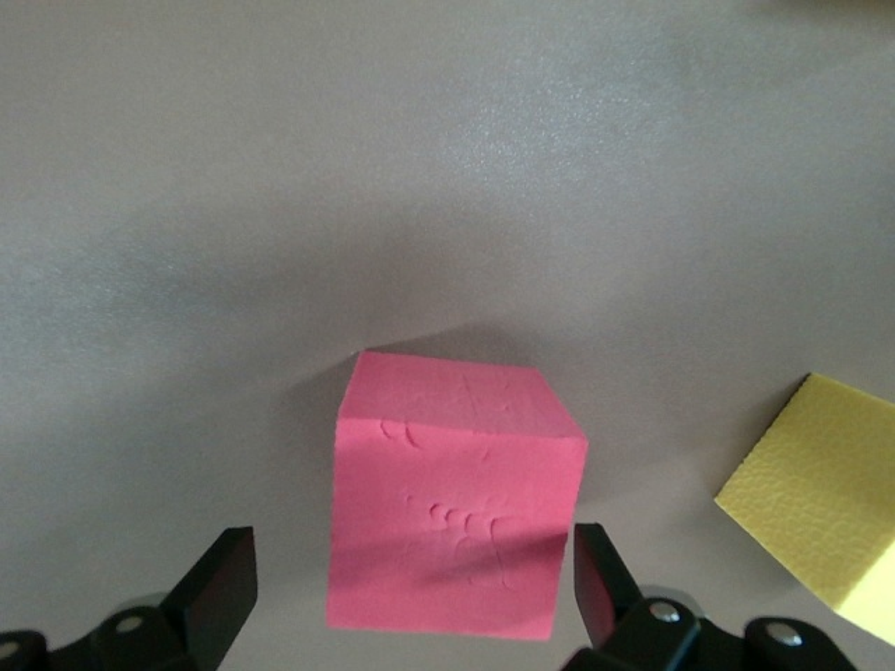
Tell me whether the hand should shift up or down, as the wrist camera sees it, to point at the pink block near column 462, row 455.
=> That's a move up.
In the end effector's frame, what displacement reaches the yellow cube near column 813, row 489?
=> Estimate: 12.9 centimetres right, 0.9 centimetres up and 1.0 centimetres forward.
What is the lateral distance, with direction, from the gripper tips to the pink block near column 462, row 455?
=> Estimate: 1.3 centimetres right.
